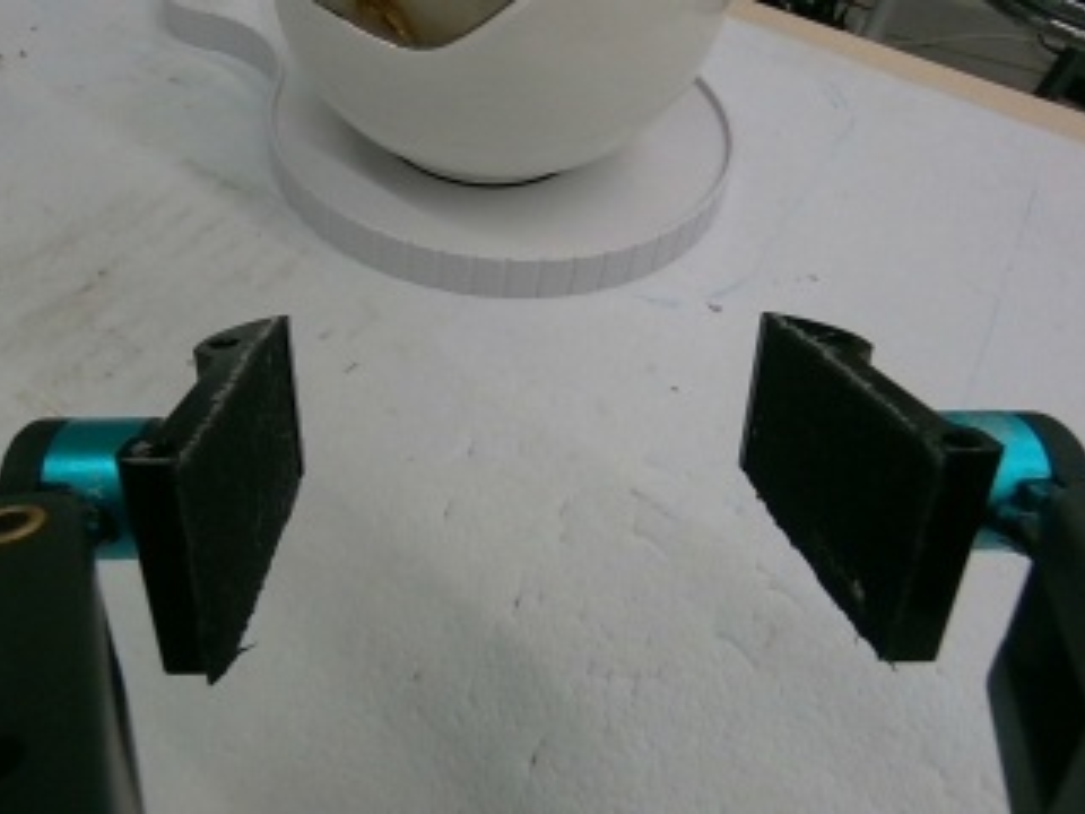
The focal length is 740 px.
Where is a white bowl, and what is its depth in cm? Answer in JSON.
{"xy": [520, 89], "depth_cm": 18.7}
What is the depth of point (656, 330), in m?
0.222
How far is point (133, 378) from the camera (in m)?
0.200
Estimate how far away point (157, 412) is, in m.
0.194
